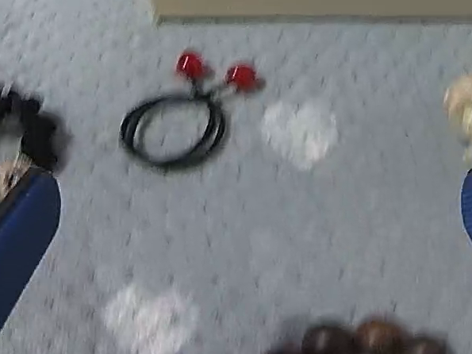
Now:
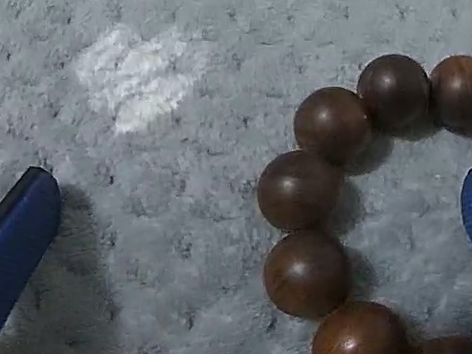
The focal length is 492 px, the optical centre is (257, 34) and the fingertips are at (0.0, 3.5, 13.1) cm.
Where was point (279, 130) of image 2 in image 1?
out of view
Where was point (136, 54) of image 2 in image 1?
[147, 309]
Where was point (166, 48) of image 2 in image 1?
[168, 305]
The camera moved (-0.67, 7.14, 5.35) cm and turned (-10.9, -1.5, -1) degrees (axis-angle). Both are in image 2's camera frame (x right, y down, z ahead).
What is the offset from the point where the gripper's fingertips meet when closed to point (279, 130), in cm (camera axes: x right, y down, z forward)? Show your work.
In image 1: out of view, so can't triangulate
Depth ≈ 12.7 cm
Right of the camera = (x - centre x) · depth / focal length = (279 - 257) · 12.7 / 492 = 0.6 cm
Down from the camera = (y - centre y) · depth / focal length = (130 - 34) · 12.7 / 492 = 2.5 cm
Offset = (right, down, depth) - fingertips = (0.6, 2.5, 12.7) - (0.0, 3.5, 13.1) = (0.6, -1.0, -0.4) cm
If I closed now, would that point be between the fingertips? maybe
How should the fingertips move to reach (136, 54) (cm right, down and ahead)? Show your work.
In image 1: (147, 309)
Lens distortion: too large to triangulate
Depth ≈ 14.1 cm
Right of the camera = (x - centre x) · depth / focal length = (136 - 257) · 14.1 / 492 = -3.5 cm
Down from the camera = (y - centre y) · depth / focal length = (54 - 34) · 14.1 / 492 = 0.6 cm
Offset = (right, down, depth) - fingertips = (-3.5, 0.6, 14.1) - (0.0, 3.5, 13.1) = (-3.5, -2.9, 1.0) cm
If I closed now, would that point be between the fingertips? no
